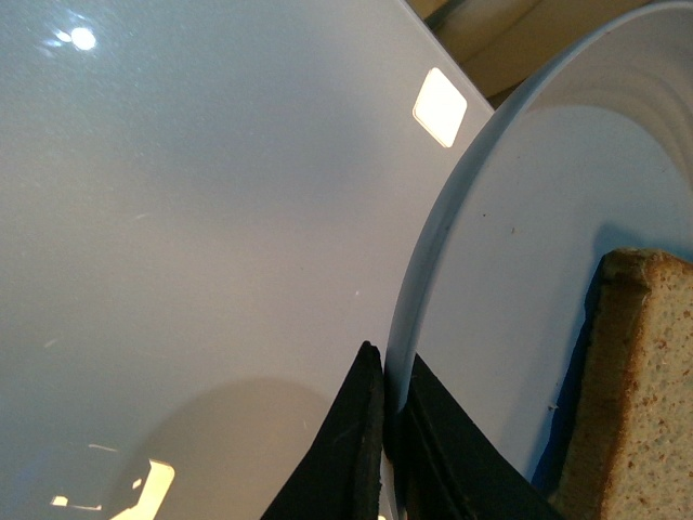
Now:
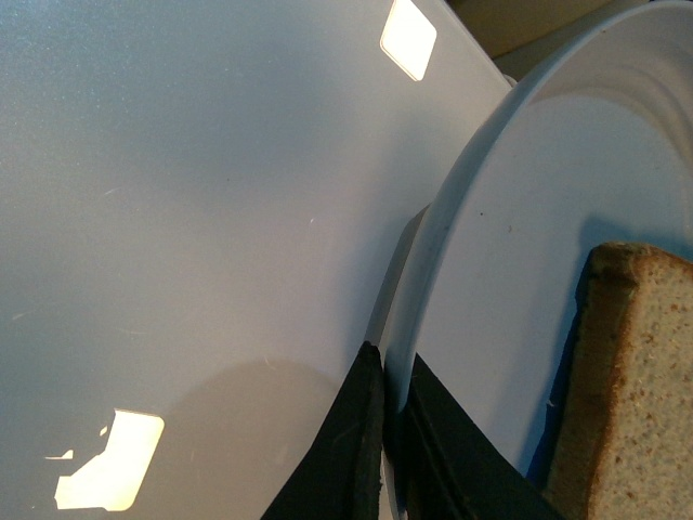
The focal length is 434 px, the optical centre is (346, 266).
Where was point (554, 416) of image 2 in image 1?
moved
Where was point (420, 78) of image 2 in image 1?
[450, 145]
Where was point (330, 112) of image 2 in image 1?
[370, 175]
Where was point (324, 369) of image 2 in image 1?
hidden
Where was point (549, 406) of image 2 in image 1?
moved
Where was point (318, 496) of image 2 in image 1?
on the gripper
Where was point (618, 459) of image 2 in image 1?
moved
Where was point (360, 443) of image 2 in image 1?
on the gripper
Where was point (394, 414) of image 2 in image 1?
on the gripper
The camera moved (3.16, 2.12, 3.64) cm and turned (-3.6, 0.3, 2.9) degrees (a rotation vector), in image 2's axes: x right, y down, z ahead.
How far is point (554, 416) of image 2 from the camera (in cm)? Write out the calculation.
Match in image 1: it moved, so can't triangulate
Depth by eye ≈ 13.9 cm
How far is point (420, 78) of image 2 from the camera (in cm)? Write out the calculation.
Match in image 1: (450, 145)
Lens distortion: small
Corrected for the turn = (450, 145) rotated by (3.6, -0.3, -2.9) degrees = (443, 110)
Parallax in y = 110 - 78 = 32 px
Pixels from centre = 110 - 266 = -156 px
Depth = (focal length · move down - pixels from centre · move ahead) / parallax = (434 · 2.12 - (-156) · 3.64) / 32 = (920.08 - (-567.84)) / 32 = 1487.92 / 32 = 46.5 cm
